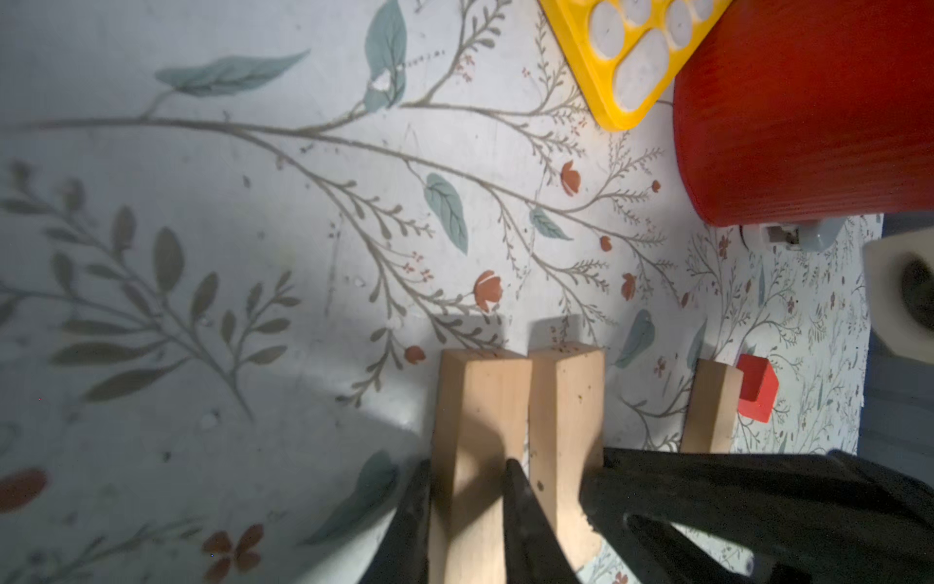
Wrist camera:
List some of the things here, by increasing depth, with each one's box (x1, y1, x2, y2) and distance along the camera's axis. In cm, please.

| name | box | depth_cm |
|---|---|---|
| yellow plastic tray | [540, 0, 731, 131] | 10.7 |
| white plastic part | [589, 1, 625, 60] | 11.3 |
| white plastic part | [613, 29, 669, 111] | 12.4 |
| white plastic part | [740, 224, 776, 253] | 20.5 |
| red cube | [736, 354, 779, 422] | 20.5 |

